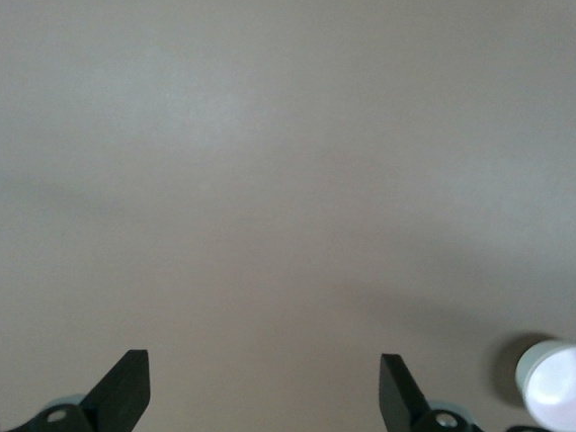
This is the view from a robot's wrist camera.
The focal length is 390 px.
**What depth does the camera see the spot at column 216, row 297 at? (Unit: millimetres) Roughly is fine.**
about 573 mm

**Compute the depth of the white bowl at column 565, row 387 in camera coordinates. (Unit: millimetres) Roughly is fine.**
about 531 mm

**How far off is the spot at column 100, row 147 from whoever took this picture? (Unit: millimetres) Roughly is fine.**
about 559 mm

**What's the depth to the spot at column 52, row 36? (Unit: millimetres) Roughly is fine.**
about 545 mm

**Under 300 mm from the camera, the spot at column 281, row 374? Write 1 for yes and 0 for no.**
0

**Can you tell how far the spot at column 348, row 188 is from the camera? (Unit: millimetres) Roughly is fine.**
about 542 mm

**The spot at column 290, row 382 is how far from the camera? (Unit: millimetres) Roughly is fine.**
about 581 mm

